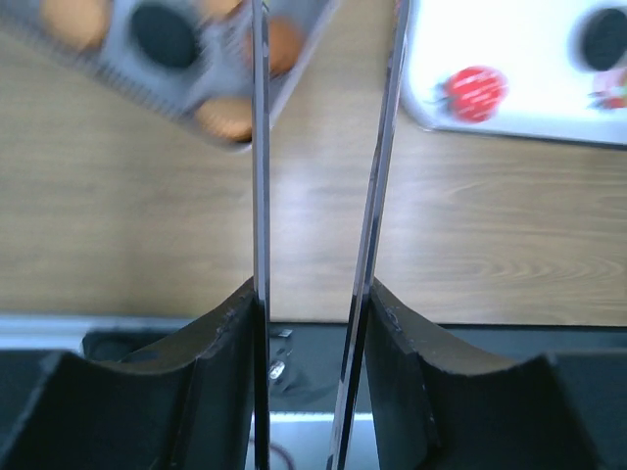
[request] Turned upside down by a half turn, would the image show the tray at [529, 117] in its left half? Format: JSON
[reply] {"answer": "yes"}
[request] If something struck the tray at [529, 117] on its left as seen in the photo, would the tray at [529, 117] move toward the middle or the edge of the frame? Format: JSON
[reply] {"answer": "the edge"}
